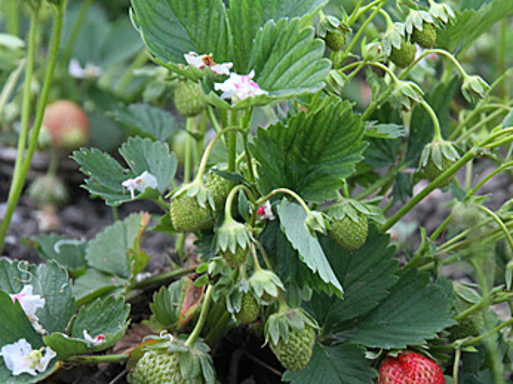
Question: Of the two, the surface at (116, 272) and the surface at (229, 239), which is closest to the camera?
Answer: The surface at (229, 239)

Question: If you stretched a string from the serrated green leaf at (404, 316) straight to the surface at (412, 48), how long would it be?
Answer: About 11.1cm

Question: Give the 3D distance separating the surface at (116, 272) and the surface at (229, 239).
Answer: About 16.3cm

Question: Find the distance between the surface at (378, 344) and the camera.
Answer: About 52.7cm

